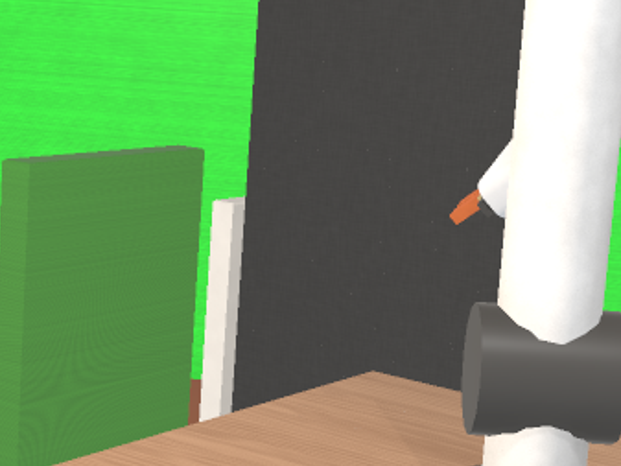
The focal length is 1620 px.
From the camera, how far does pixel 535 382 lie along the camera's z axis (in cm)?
91.5

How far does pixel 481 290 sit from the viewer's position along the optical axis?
2975 mm

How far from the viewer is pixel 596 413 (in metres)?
0.921

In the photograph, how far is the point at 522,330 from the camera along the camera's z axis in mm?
924

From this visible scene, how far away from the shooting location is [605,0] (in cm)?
89.6

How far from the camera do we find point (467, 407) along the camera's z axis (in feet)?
3.144

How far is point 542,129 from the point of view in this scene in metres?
0.910
